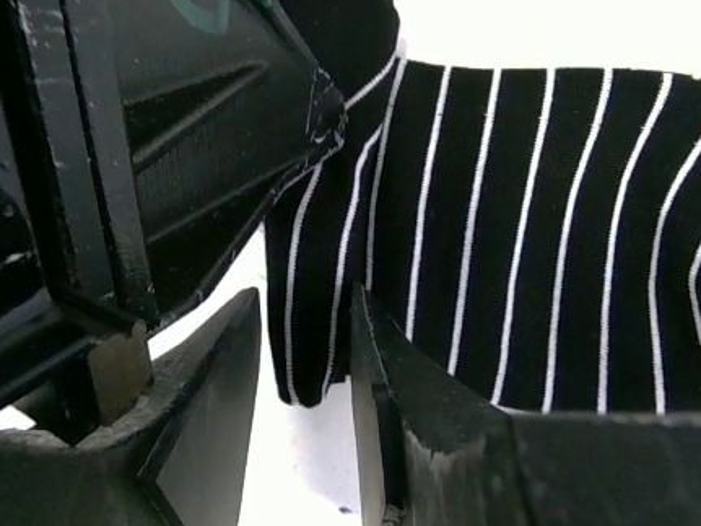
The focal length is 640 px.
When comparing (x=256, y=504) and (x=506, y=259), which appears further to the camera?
(x=256, y=504)

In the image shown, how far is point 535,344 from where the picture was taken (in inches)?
5.95

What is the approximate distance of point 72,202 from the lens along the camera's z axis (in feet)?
0.194

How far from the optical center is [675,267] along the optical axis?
147mm

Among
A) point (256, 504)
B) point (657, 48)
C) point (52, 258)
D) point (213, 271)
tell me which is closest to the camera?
point (52, 258)

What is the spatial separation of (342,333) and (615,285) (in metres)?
0.064

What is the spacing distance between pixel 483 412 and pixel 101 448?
0.045 metres

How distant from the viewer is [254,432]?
168 mm

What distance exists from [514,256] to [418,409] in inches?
2.99

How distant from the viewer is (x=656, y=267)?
5.84 inches

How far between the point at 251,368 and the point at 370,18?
80 mm

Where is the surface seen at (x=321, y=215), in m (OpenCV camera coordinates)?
(-0.007, -0.011, 0.149)

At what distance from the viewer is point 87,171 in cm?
6.0

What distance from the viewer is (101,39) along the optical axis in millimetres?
58

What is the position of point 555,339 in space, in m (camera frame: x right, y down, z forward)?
(0.047, 0.018, 0.151)

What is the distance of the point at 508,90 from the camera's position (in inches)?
5.85

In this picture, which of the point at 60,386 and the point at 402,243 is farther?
the point at 402,243

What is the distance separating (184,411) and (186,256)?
0.021 metres

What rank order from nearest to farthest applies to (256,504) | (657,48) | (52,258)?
(52,258) → (657,48) → (256,504)

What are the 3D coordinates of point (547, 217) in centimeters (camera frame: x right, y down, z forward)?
(4.5, -1.1, 14.8)

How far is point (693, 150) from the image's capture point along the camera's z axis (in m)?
0.145

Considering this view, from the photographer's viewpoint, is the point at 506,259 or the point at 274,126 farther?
the point at 506,259

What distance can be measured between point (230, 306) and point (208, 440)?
43 mm
